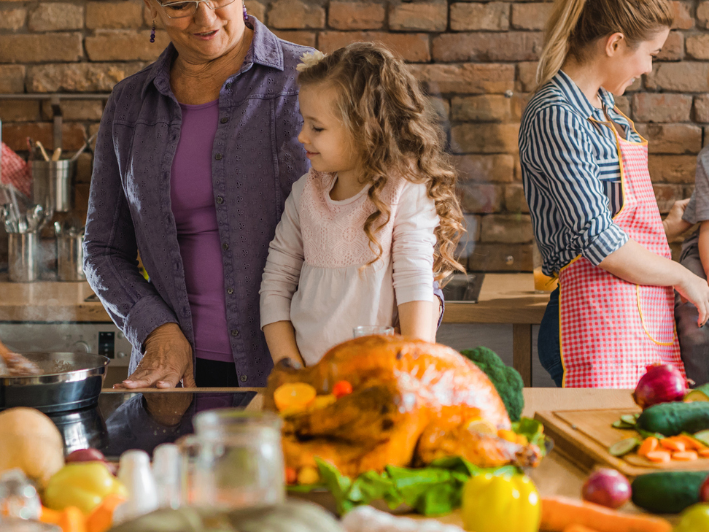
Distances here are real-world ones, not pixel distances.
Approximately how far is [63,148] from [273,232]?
57.0 inches

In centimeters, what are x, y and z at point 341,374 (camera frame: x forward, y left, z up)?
(150, 2, -13)

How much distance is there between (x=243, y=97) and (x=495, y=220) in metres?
1.39

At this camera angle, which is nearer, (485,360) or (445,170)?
(485,360)

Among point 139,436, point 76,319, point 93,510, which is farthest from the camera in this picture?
point 76,319

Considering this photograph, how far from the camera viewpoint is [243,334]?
2.30 meters

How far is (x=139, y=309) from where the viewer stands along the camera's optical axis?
7.54 feet

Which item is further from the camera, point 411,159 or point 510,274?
point 510,274

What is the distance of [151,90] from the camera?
7.76ft

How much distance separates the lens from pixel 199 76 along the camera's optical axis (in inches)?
92.9

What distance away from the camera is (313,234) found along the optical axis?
2221 millimetres

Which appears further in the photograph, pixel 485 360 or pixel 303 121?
pixel 303 121

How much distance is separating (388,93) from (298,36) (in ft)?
4.54

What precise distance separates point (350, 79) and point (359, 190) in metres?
0.20

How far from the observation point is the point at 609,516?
132cm

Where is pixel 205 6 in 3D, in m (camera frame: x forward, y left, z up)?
(2.17, 0.26, 0.45)

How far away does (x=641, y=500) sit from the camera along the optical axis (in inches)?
55.4

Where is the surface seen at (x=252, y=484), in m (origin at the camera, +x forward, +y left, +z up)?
(1.07, 0.09, -0.18)

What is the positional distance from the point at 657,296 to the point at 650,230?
0.45 feet

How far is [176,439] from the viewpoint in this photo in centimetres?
170

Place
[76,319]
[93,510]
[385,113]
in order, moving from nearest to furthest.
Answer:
[93,510]
[385,113]
[76,319]

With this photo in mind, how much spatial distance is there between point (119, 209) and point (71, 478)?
4.02ft

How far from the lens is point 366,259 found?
220 centimetres
